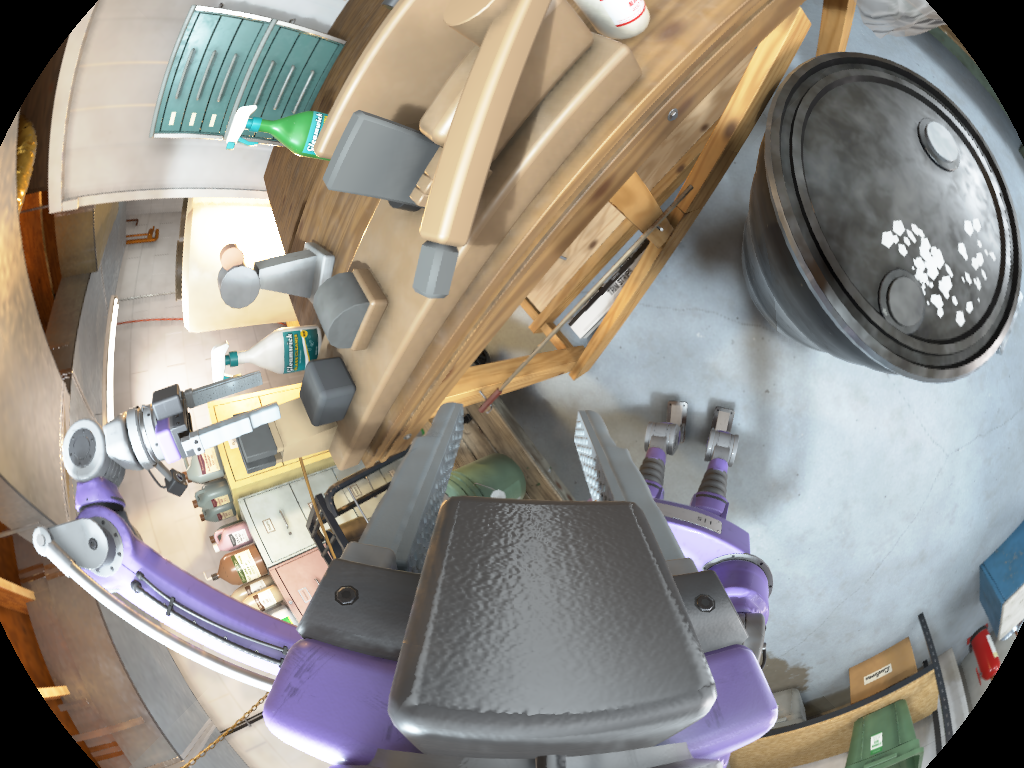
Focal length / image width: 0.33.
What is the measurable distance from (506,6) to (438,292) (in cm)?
23.7

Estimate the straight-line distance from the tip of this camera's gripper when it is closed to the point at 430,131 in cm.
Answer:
26.6

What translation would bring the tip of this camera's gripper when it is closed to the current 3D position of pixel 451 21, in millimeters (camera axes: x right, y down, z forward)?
(-50, -297, -17)

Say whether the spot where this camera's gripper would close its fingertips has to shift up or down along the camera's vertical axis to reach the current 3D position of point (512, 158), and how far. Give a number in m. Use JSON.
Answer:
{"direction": "up", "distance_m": 0.247}

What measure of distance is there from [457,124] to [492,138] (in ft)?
0.087

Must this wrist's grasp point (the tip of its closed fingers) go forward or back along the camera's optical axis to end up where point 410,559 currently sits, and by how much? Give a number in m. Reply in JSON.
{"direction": "back", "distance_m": 0.095}

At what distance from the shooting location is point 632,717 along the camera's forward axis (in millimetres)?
18

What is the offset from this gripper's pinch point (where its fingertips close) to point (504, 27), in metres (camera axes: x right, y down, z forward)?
(-0.009, -0.270, -0.023)

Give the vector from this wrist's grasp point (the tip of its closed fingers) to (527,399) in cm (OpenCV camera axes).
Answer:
(7.5, 6.0, 156.4)

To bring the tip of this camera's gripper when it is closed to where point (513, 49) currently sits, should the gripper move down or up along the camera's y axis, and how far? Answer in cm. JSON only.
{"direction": "up", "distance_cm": 25.1}

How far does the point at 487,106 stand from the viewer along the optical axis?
0.567ft

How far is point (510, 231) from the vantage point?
373mm

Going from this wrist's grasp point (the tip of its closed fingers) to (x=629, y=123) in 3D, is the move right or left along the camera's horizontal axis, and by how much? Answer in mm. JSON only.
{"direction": "right", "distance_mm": 122}

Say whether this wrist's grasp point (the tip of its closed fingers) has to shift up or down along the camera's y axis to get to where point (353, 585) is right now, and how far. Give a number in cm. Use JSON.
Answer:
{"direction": "down", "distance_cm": 1.8}

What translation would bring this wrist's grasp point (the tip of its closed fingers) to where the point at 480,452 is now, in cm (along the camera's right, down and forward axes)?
(-15.2, 30.3, 140.4)

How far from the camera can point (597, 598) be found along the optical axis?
0.103 feet

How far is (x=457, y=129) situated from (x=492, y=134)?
2.4cm

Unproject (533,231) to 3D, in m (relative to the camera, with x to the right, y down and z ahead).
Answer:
(0.025, -0.174, 0.361)

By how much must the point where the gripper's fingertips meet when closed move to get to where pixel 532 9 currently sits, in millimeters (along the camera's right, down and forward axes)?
(11, -292, -29)

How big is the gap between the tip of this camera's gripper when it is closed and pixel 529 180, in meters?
0.271
